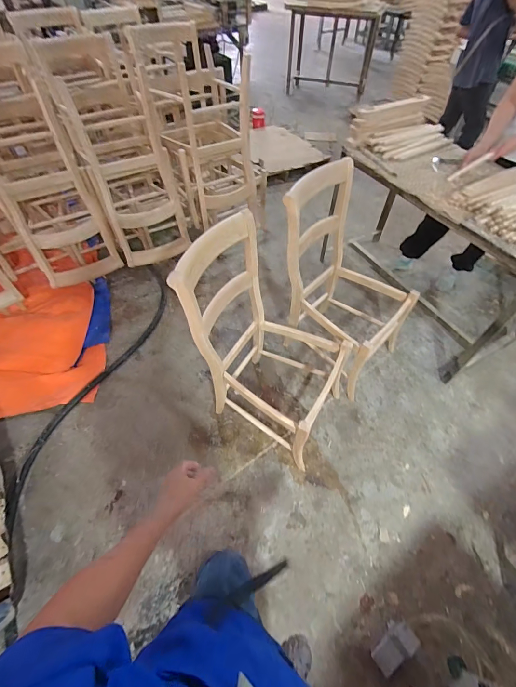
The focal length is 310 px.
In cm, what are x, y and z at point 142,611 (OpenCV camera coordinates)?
(-42.9, 99.8, 116.2)

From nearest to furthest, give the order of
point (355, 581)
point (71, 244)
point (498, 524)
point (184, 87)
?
point (355, 581)
point (498, 524)
point (184, 87)
point (71, 244)

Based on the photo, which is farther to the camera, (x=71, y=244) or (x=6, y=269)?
(x=71, y=244)

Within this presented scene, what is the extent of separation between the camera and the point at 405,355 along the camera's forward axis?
1.828 metres

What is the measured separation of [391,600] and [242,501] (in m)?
0.676

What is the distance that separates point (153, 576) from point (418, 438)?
1.338 metres

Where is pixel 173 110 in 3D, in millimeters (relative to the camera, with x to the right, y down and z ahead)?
(-545, -1513, 2025)

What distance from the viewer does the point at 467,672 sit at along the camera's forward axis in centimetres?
102.3

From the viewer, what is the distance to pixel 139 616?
115.1 cm

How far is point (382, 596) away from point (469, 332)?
141.9 cm

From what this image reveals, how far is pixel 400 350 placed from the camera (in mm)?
1856

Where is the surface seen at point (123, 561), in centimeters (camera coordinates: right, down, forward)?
(-19.8, 32.3, 46.2)

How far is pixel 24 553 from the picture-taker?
49.97 inches

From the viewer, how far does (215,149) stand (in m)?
1.829

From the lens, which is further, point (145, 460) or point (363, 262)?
point (363, 262)

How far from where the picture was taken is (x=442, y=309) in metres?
1.962

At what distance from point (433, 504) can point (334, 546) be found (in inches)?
18.90

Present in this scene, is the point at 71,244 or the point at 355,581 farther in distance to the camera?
the point at 71,244

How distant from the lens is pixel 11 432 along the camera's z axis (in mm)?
1543

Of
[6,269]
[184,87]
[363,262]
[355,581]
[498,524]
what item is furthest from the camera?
[363,262]

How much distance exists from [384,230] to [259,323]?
1.647 m

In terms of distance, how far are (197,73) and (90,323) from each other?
166.8 cm

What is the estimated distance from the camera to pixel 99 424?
62.41 inches
